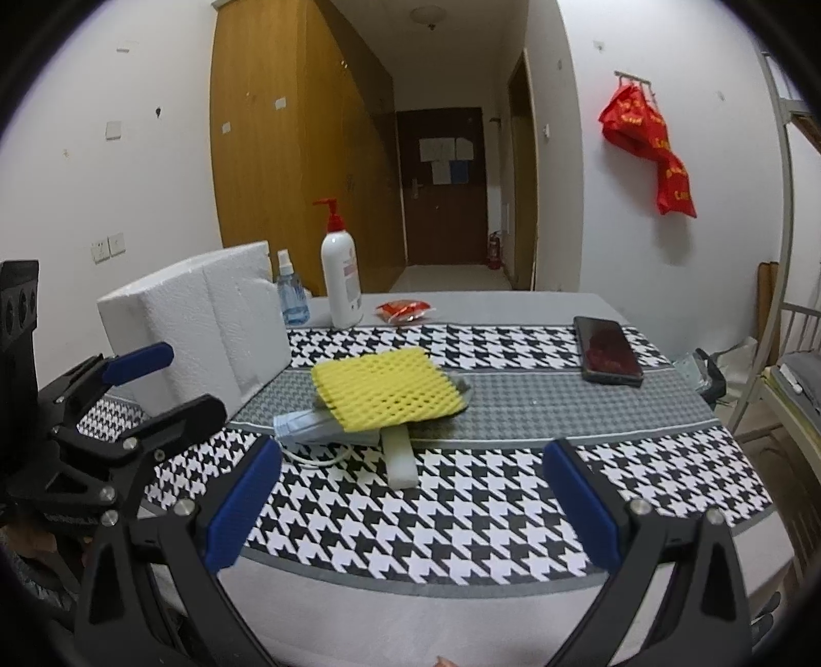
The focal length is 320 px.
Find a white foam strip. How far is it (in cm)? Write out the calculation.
Position in the image: (401, 459)
Edges: (383, 460), (414, 455)
Apparent size = sqrt((414 - 383)**2 + (460 - 455)**2) = 31 px
Actual size ~ 2.4 cm
Depth = focal length * actual size / apparent size = 320 * 2.4 / 31 = 24.8 cm
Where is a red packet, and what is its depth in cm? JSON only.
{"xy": [403, 311], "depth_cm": 46.5}
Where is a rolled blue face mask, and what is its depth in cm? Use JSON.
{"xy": [303, 429], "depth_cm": 23.2}
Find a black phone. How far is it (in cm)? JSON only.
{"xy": [606, 354], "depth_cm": 33.0}
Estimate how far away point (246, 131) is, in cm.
118.2
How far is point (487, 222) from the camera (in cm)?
360.6
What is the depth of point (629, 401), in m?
0.27
